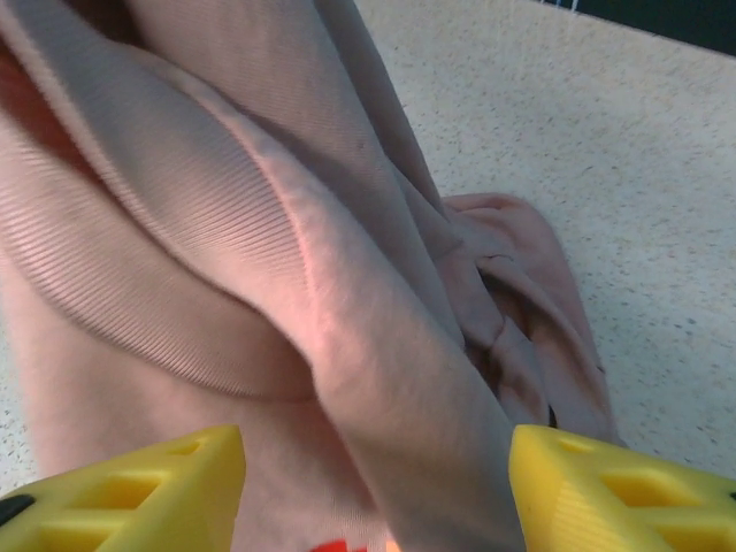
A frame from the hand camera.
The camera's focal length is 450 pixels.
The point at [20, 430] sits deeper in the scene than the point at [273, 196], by nine inches.
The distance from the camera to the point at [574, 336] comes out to ten inches.
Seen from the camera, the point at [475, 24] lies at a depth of nineteen inches.
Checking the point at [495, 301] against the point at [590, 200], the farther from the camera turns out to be the point at [590, 200].
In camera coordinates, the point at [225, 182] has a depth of three inches.
